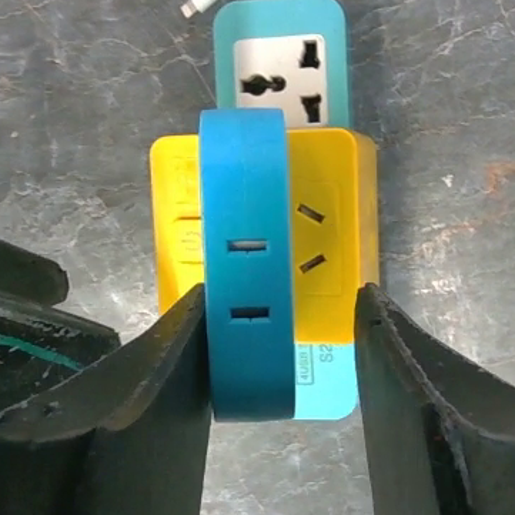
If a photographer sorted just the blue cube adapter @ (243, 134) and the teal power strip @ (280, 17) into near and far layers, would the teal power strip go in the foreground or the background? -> The background.
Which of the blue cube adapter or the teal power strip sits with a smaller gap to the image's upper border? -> The teal power strip.
